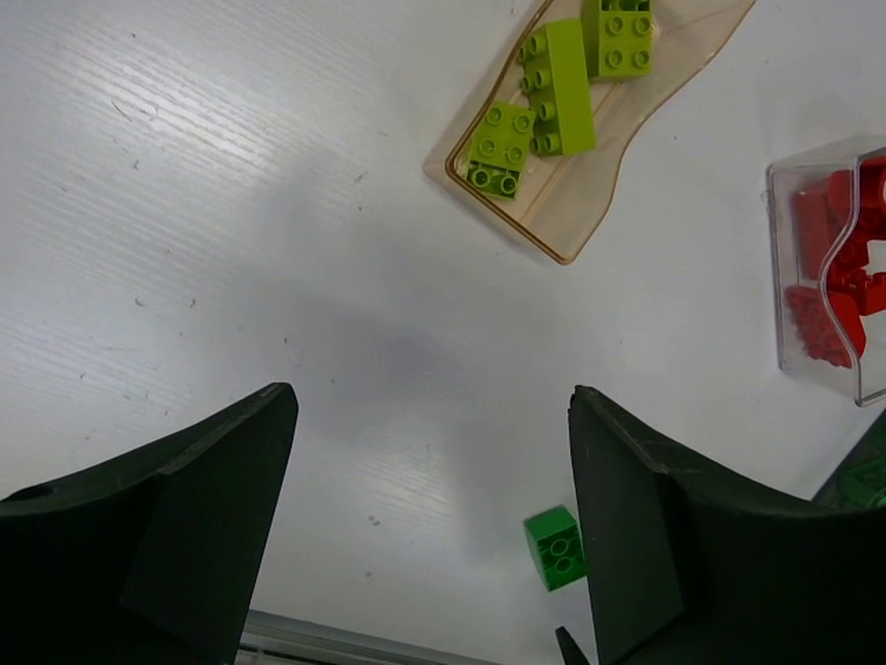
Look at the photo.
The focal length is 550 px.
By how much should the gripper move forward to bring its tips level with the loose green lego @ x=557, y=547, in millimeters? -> 42mm
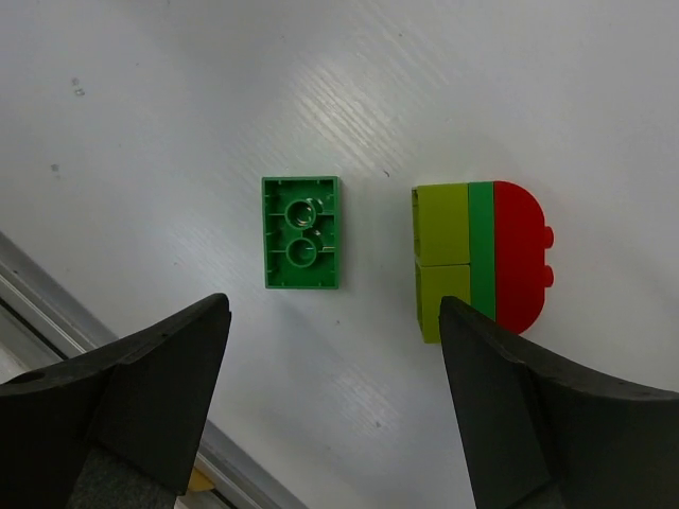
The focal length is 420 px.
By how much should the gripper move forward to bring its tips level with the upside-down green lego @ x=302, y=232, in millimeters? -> 38mm
